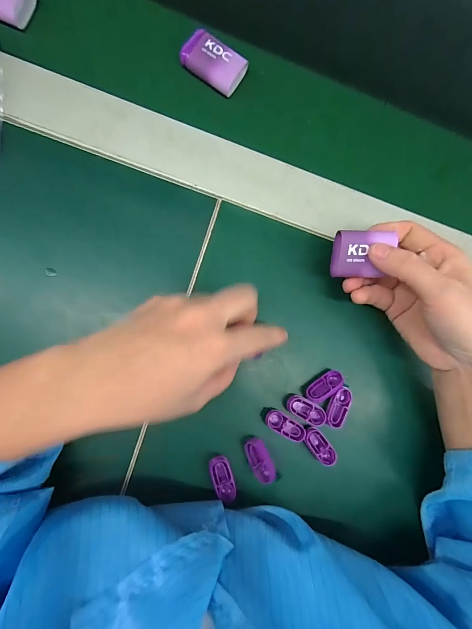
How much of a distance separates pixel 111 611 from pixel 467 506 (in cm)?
25.6

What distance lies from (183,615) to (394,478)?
211mm

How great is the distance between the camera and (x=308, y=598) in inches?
6.75

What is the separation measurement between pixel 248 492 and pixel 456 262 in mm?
231

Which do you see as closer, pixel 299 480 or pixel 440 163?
pixel 299 480

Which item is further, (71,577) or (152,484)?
(152,484)

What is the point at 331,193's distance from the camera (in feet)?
0.90

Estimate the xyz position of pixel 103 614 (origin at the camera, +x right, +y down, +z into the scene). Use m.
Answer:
(-0.063, 0.142, 0.147)

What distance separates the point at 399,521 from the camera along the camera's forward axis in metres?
0.27

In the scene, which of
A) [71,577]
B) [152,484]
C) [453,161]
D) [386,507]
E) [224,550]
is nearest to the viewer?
[71,577]

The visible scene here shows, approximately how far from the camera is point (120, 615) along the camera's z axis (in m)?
0.15

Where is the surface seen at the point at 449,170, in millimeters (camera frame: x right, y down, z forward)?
(214, -144, 311)

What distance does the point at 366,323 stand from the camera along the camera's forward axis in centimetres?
26.6

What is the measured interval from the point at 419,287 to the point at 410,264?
17mm

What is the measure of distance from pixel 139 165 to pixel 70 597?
0.28 metres

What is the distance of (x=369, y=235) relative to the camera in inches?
8.81

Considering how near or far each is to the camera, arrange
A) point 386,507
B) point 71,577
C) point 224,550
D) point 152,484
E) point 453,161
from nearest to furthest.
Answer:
point 71,577
point 224,550
point 152,484
point 386,507
point 453,161

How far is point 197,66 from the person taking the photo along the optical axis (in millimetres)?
261

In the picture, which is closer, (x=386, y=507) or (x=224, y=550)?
(x=224, y=550)

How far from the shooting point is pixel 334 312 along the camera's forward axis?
0.870 feet

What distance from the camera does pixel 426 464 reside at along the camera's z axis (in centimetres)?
27.1

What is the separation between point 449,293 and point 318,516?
204 millimetres

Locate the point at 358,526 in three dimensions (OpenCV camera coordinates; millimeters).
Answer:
(105, 181, 266)
